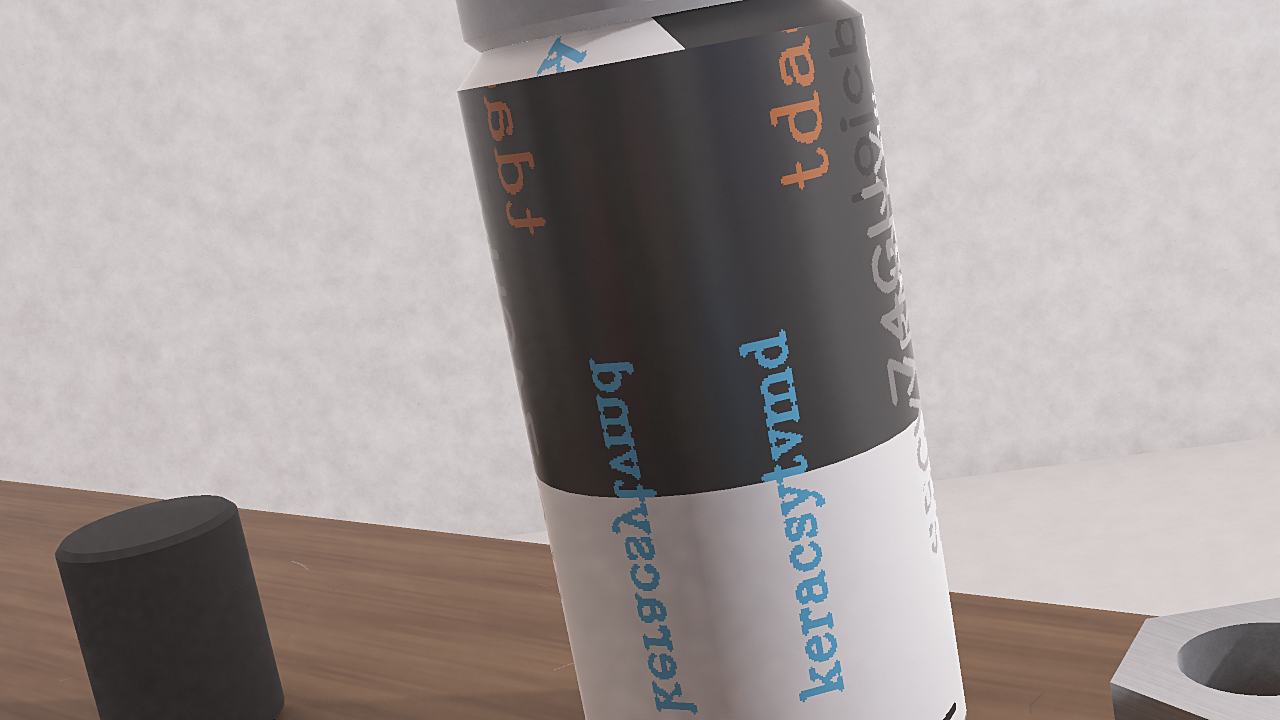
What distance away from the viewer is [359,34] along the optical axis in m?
3.197

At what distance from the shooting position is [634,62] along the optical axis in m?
0.197

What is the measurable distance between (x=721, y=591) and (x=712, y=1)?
82 mm

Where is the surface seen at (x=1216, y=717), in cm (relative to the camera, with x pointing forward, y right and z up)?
(19.8, 7.7, -4.8)

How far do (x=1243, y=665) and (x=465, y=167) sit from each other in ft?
10.097

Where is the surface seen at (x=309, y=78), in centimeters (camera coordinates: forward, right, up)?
(323.5, -71.9, 61.3)

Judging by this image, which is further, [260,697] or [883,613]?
[260,697]

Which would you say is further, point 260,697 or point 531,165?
point 260,697

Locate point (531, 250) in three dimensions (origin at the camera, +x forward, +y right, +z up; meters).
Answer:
(0.212, -0.016, 0.016)

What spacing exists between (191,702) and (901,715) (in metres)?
0.145

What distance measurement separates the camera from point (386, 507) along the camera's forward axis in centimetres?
344.1

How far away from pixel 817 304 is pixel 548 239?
0.039 meters

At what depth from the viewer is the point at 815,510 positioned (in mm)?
212

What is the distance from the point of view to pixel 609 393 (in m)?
0.211

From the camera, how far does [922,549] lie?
0.225 m

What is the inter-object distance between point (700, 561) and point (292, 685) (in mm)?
147

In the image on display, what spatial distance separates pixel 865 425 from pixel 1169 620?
60 millimetres

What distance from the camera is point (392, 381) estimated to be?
336.8 centimetres

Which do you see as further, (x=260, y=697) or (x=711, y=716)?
(x=260, y=697)

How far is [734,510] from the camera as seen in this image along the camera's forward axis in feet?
0.688

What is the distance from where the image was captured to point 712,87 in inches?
7.81
